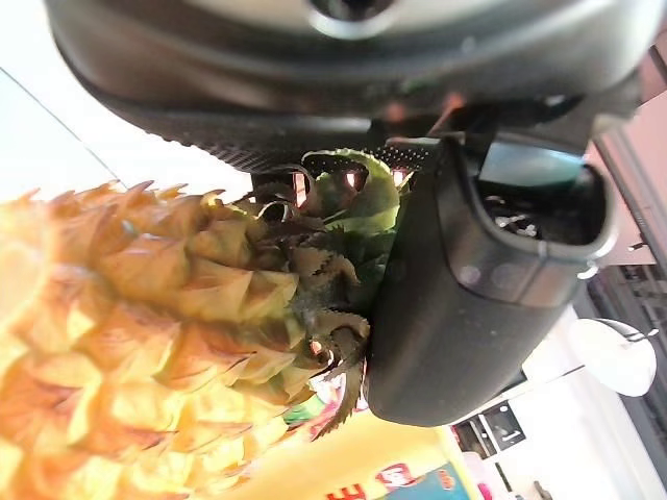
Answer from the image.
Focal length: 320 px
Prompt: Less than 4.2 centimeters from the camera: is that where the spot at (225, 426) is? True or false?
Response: False

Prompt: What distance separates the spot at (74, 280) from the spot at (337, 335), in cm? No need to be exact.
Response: 6 centimeters

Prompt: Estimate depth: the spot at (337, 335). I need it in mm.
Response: The depth is 88 millimeters.

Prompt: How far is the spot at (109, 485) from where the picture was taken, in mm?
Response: Depth: 71 millimeters.

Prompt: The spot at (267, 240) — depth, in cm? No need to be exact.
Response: 9 centimeters or so.

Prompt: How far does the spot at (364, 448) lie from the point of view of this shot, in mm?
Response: It's roughly 219 millimeters from the lens.

